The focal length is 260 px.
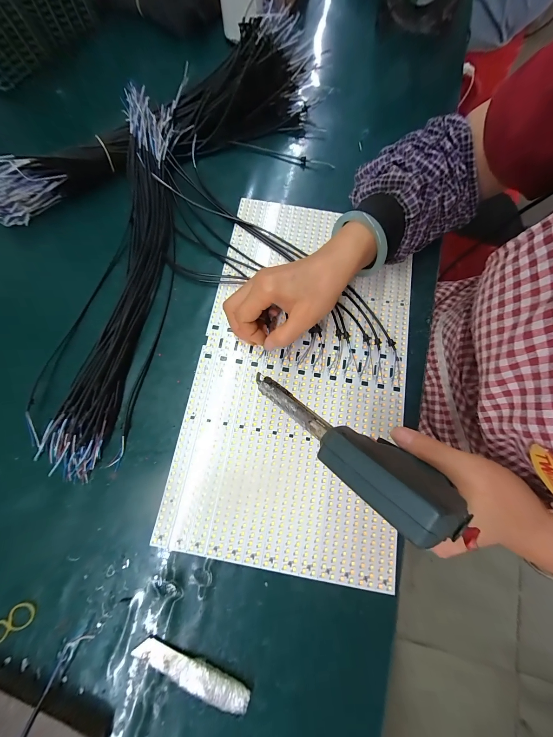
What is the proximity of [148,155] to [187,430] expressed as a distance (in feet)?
1.156

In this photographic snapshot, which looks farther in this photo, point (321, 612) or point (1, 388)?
point (1, 388)

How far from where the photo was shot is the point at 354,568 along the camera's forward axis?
0.249m

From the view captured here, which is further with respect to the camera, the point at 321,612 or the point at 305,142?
the point at 305,142

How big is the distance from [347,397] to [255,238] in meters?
0.232

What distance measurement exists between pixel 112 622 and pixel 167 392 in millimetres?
212

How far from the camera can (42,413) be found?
0.936 ft

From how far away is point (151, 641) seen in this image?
0.764 feet

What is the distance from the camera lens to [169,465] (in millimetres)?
269

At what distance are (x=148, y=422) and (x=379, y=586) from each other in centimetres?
28.1

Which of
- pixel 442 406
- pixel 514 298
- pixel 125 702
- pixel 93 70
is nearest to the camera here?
pixel 514 298

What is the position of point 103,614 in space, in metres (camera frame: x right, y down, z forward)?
(-0.158, 0.224, 0.239)

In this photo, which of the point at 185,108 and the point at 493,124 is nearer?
the point at 493,124

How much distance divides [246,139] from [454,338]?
1.309 feet

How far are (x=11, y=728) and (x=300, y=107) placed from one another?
2.392ft

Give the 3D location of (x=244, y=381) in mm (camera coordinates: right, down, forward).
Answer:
(-36, 14, 293)

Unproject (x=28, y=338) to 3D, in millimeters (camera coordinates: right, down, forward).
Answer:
(-404, -50, 425)

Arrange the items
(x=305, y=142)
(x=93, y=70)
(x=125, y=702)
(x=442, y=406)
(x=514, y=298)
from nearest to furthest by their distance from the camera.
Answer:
1. (x=514, y=298)
2. (x=125, y=702)
3. (x=442, y=406)
4. (x=305, y=142)
5. (x=93, y=70)

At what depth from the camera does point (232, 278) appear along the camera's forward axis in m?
0.319

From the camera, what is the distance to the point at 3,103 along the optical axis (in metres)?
0.409

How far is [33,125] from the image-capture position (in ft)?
1.405

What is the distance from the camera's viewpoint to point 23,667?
0.228 metres

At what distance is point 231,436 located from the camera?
27.8cm
